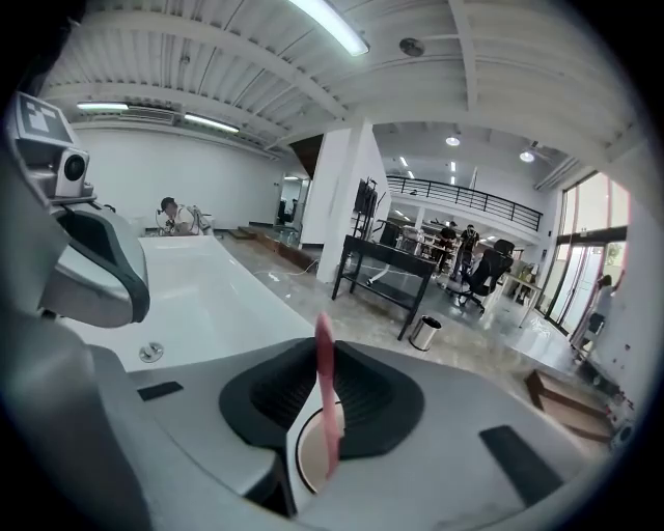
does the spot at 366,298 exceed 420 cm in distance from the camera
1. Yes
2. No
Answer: 2
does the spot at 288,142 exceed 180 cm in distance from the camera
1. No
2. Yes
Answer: 2
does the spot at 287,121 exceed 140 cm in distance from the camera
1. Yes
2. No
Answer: 1
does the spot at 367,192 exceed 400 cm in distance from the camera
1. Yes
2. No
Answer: 2
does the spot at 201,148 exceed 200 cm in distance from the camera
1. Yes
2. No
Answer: 1
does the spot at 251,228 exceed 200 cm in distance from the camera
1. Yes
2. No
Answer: 1
